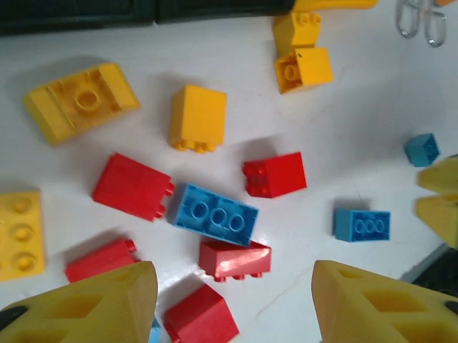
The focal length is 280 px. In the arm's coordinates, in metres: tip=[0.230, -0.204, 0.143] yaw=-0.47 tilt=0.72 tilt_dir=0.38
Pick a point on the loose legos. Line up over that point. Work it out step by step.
Loose legos: at (215, 218)
Going straight down, the gripper lands at: (146, 230)
Error right in the picture: about 0.047 m
Error up in the picture: about 0.007 m
Picture right, in the arm's axes = (cos(yaw), sin(yaw)) = (cos(-0.47), sin(-0.47)) = (0.892, -0.453)
Picture up, in the arm's axes = (-sin(yaw), cos(yaw)) = (0.453, 0.892)
Move = error right * picture right + error up * picture up = 0.047 * (0.892, -0.453) + 0.007 * (0.453, 0.892) = (0.045, -0.015) m
Target = tip + move = (0.230, -0.204) + (0.045, -0.015) = (0.275, -0.219) m
Distance to move = sqrt(0.045^2 + (-0.015)^2) = 0.047 m
Lined up already (within 0.02 m)? 0.047 >= 0.02, so no
